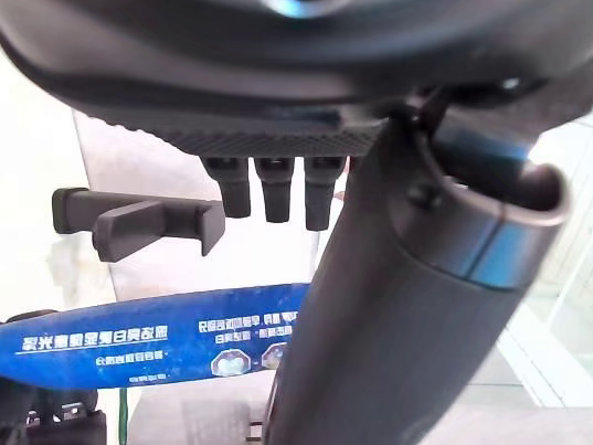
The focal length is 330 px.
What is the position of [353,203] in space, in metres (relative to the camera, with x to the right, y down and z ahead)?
(0.011, -0.004, 0.064)

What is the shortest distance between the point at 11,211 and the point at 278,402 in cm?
41.3

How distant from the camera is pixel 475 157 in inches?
2.04

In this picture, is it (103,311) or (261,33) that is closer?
(261,33)

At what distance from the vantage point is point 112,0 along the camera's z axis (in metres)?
0.043

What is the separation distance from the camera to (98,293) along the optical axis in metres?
0.511

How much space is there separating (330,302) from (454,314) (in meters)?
0.022

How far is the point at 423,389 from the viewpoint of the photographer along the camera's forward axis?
63mm

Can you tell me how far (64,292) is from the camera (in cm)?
46.6

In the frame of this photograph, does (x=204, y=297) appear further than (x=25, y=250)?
No

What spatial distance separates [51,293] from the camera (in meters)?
0.440

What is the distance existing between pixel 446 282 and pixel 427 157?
0.020 meters

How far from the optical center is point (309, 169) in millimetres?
142

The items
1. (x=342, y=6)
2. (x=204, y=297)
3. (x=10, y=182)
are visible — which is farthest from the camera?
(x=10, y=182)

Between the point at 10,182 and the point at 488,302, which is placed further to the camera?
the point at 10,182

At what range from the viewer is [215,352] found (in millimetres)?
109

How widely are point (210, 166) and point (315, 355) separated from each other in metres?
0.093

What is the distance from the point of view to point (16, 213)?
14.52 inches

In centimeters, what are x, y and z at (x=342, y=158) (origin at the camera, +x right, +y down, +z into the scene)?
(1.8, -2.4, 12.6)

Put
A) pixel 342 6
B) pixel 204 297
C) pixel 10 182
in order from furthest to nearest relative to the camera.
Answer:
1. pixel 10 182
2. pixel 204 297
3. pixel 342 6

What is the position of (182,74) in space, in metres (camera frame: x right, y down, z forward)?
(-0.016, -0.021, 0.048)

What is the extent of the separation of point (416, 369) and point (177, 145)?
0.075 metres

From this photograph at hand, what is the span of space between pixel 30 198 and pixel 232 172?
37.6 centimetres
